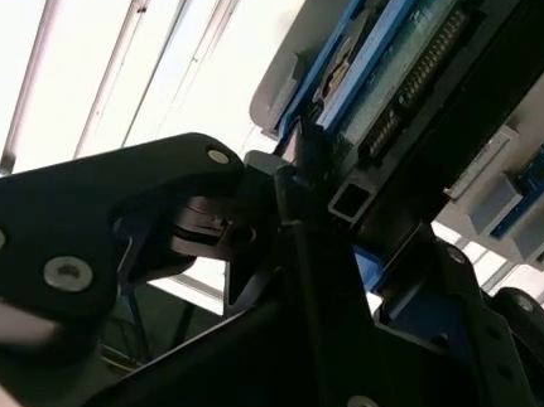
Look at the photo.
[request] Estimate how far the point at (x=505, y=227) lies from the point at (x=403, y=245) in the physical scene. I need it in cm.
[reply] The distance is about 18.1 cm.
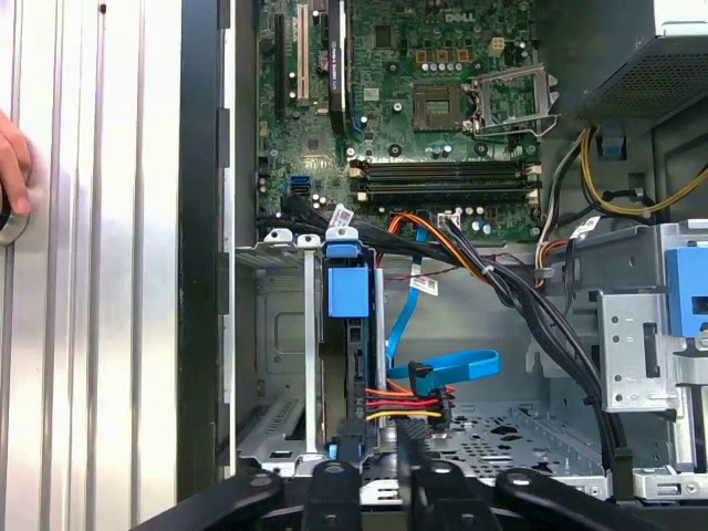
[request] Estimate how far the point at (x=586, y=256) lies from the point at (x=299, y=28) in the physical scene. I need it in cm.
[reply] The distance is about 30.1 cm.
